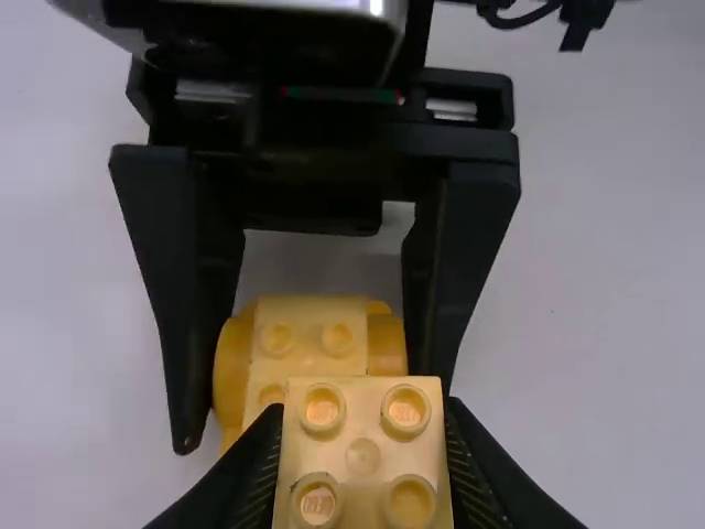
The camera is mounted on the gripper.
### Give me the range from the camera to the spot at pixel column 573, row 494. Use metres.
Approximately 0.134m.

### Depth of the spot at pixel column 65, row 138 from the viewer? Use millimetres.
The camera is 216mm from the spot at pixel column 65, row 138.

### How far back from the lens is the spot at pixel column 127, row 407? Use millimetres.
Somewhere near 145mm.

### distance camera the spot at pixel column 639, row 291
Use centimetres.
Approximately 17.5cm.

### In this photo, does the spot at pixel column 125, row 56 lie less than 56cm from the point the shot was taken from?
Yes.

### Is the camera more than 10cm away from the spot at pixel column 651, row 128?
Yes.

